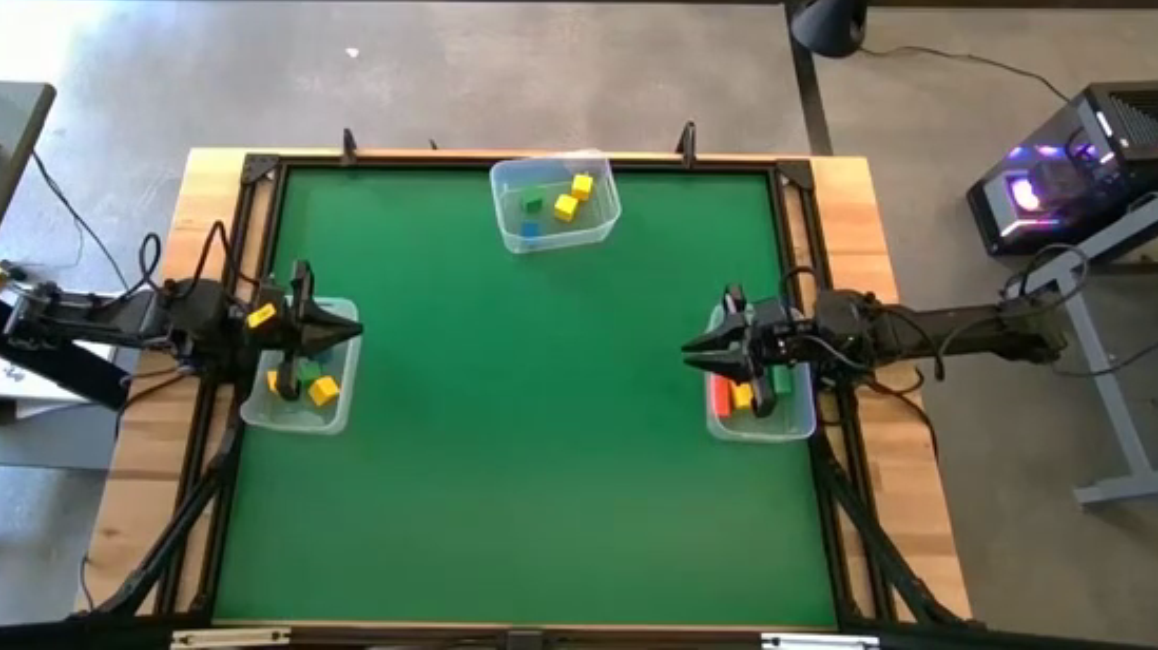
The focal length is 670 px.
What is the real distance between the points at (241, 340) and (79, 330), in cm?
27.2
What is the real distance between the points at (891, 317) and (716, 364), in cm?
23.0
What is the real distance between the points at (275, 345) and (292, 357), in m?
0.027
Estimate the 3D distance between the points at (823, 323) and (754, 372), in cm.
10.9
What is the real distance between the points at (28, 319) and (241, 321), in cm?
29.1
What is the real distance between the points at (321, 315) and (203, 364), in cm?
19.1
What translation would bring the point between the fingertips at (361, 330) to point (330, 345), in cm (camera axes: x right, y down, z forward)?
-4.1, 1.9, 0.0
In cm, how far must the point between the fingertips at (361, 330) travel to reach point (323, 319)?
5.0
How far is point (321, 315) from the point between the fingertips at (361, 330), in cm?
5.5
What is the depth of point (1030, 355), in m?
0.885
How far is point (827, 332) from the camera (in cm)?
80.4
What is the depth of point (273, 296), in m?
0.808
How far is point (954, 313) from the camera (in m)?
0.862
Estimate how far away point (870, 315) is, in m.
0.787
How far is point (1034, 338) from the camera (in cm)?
86.5
